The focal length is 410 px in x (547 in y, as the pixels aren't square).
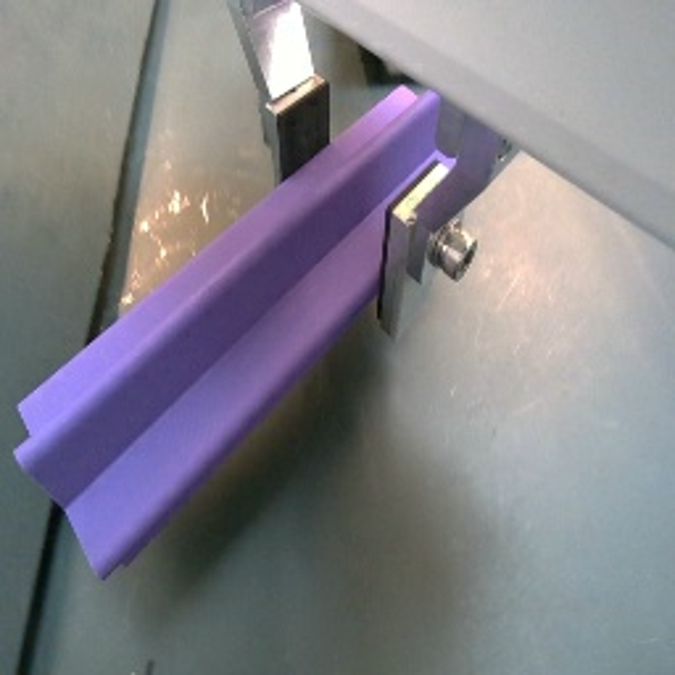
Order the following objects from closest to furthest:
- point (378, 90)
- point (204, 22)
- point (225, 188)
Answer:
point (225, 188) → point (378, 90) → point (204, 22)

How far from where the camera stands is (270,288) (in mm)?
136

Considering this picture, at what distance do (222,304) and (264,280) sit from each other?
0.051 feet

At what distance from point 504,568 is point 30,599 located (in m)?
0.149

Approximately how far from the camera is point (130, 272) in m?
0.187

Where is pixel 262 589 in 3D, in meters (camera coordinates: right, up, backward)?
(-0.022, -0.061, -0.132)

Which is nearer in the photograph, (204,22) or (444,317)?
(444,317)

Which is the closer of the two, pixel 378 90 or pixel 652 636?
pixel 652 636

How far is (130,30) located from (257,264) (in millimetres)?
193

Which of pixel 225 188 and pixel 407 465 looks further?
pixel 225 188

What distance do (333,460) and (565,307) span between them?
0.118 meters

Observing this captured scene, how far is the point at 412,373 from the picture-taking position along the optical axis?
16.7 cm

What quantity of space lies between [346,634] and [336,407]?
2.33 inches

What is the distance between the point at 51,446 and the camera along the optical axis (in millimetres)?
104

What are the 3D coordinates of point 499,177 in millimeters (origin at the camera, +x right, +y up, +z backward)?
(91, 64, -220)

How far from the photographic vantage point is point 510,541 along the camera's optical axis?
0.458 feet

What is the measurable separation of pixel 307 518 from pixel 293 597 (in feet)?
0.063

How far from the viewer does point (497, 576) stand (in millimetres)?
135

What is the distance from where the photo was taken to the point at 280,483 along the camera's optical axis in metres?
0.147

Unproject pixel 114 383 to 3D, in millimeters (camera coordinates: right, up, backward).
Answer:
(-58, -9, -110)

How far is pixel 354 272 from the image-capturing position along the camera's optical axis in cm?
14.6

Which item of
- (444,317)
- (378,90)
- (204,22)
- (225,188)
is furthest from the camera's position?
(204,22)

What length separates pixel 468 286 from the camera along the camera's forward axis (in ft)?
0.615
